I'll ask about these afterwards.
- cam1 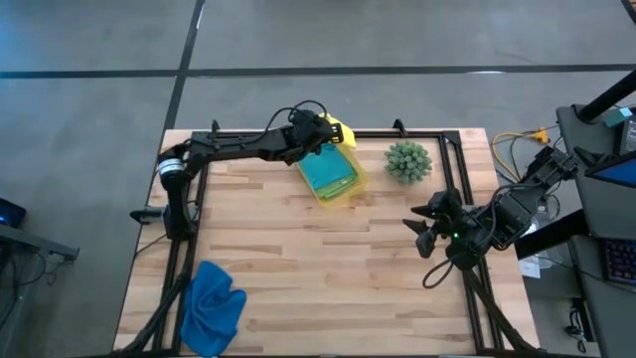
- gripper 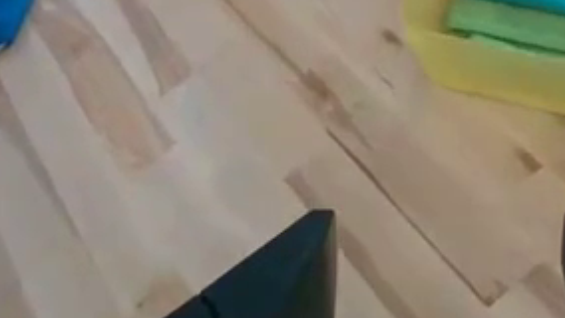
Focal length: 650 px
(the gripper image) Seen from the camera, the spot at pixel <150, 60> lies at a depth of fifty-five centimetres.
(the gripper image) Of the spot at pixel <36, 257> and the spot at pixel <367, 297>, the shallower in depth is the spot at pixel <367, 297>.
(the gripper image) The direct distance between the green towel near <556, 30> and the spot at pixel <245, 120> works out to twenty-three centimetres.
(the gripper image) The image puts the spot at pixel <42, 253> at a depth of forty-eight centimetres.
